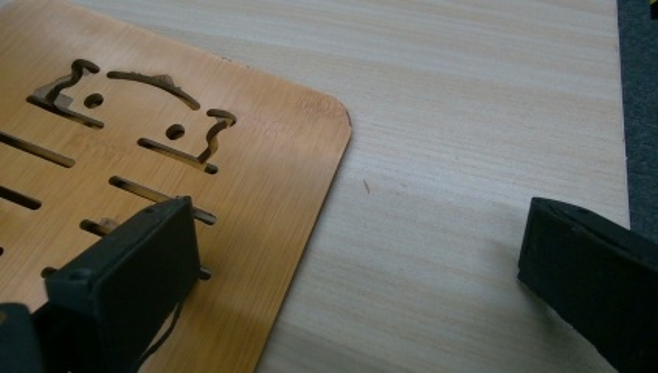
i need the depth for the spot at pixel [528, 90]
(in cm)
It's about 13 centimeters away.
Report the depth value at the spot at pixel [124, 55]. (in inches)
It's 4 inches away.
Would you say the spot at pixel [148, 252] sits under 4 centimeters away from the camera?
No
